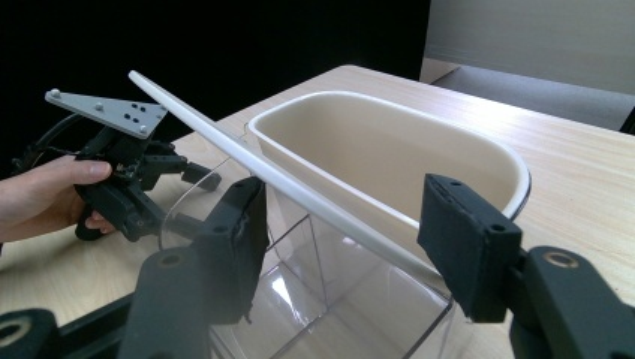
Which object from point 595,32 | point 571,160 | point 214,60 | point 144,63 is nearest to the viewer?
point 571,160

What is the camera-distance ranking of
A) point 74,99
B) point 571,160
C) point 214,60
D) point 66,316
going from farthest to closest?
point 214,60 → point 571,160 → point 66,316 → point 74,99

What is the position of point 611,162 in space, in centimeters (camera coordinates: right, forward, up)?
(31.2, 34.2, 1.8)

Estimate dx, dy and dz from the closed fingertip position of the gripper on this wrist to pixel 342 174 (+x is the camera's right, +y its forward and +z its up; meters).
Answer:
(0.012, 0.153, 0.011)

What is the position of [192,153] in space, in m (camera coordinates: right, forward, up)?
(-0.181, 0.472, 0.037)

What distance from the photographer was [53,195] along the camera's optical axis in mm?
280

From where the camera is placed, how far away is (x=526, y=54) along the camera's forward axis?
1497 millimetres

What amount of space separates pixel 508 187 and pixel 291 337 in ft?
0.590

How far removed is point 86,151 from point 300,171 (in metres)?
0.222

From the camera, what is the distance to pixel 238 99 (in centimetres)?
77.6

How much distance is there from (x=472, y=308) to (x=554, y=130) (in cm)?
42.1

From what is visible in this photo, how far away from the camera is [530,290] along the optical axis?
6.4 cm

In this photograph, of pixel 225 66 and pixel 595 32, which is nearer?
pixel 225 66

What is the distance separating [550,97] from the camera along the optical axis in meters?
1.399

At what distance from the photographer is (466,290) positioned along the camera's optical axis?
8.0 centimetres

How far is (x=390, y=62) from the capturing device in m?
1.027

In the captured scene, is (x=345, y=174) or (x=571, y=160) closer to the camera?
(x=345, y=174)

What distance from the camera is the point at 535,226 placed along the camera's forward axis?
0.288 m

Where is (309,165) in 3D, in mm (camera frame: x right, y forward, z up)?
(-4, 171, 7)

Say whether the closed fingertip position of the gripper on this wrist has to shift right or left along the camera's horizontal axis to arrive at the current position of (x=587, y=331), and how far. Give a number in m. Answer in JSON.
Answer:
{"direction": "right", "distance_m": 0.033}

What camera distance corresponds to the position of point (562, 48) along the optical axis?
1.388m

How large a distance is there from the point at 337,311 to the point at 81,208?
0.287m

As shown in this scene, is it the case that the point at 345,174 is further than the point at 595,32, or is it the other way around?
the point at 595,32

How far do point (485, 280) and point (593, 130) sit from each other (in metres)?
0.440

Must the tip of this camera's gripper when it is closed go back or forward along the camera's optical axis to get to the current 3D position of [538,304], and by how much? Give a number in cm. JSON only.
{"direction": "back", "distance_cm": 5.2}

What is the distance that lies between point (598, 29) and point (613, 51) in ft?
0.351

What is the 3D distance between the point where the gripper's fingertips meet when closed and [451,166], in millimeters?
105
